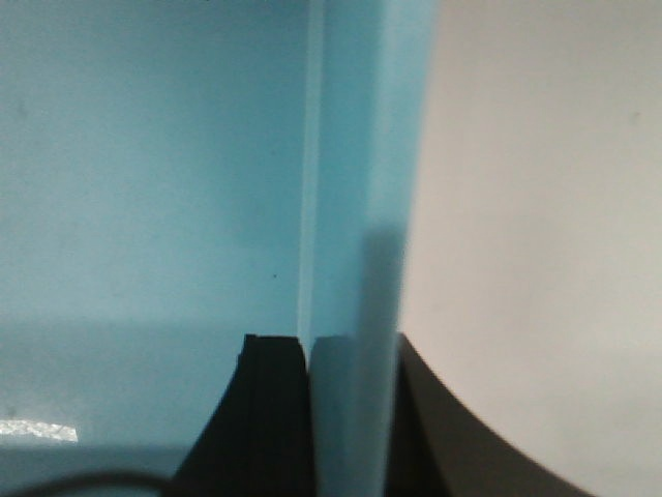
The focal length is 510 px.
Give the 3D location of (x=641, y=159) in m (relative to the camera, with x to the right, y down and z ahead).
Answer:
(0.103, -0.024, 0.171)

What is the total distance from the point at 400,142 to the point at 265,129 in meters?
0.046

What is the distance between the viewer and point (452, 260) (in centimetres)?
18.2

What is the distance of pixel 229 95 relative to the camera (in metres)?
0.161

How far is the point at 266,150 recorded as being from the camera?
16.6cm

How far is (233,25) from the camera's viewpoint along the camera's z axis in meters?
0.155

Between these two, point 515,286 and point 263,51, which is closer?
point 263,51

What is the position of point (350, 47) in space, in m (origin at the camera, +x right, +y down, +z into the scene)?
(0.004, -0.042, 0.116)

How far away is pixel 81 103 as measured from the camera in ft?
0.525

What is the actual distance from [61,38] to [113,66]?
0.64 inches

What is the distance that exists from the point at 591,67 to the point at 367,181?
0.351 ft

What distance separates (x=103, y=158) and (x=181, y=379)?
8.0cm

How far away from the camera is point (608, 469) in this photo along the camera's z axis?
211mm

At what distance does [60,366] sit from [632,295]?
204 millimetres

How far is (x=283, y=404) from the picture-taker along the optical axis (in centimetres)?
8.8

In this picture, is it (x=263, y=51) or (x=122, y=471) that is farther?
(x=122, y=471)

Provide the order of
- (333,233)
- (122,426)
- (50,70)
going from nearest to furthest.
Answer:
(333,233) < (50,70) < (122,426)

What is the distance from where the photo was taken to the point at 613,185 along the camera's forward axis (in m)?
0.173

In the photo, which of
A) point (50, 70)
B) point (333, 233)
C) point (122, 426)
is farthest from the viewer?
point (122, 426)

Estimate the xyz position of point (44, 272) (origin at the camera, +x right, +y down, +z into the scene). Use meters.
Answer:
(-0.095, 0.014, 0.172)

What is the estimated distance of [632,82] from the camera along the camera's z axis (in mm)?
163

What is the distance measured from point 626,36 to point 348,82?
10.2 centimetres

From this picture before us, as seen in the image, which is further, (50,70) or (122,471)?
(122,471)
